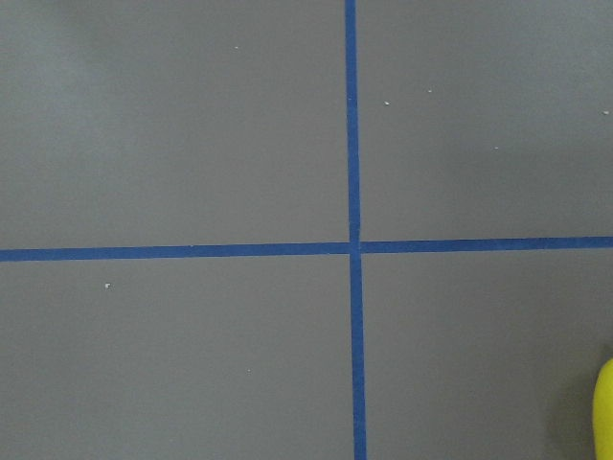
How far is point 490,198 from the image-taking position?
0.38 m

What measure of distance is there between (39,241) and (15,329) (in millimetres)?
74

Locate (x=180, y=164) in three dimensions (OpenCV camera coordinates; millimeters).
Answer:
(-109, -58, 384)

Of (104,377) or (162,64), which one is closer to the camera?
(104,377)

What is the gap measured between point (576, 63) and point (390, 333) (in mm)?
288

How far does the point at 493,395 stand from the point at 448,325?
0.07 metres

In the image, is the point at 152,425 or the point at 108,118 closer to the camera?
the point at 152,425

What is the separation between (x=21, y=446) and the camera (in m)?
0.36

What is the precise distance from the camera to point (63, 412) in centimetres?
35.9

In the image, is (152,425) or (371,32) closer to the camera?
(152,425)

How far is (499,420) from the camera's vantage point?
353 mm

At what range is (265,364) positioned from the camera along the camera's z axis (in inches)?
14.26

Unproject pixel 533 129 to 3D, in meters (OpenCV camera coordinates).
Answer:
(0.196, -0.088, 0.384)

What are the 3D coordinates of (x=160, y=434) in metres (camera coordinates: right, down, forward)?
(-0.117, 0.163, 0.356)

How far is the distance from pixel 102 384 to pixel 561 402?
0.37 m

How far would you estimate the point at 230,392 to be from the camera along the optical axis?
36.0 centimetres

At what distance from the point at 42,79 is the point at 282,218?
0.811 feet

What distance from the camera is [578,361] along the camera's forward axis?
1.171ft

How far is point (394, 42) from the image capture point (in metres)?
0.40

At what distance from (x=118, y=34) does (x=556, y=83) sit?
38.9 centimetres

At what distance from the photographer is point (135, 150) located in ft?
1.26
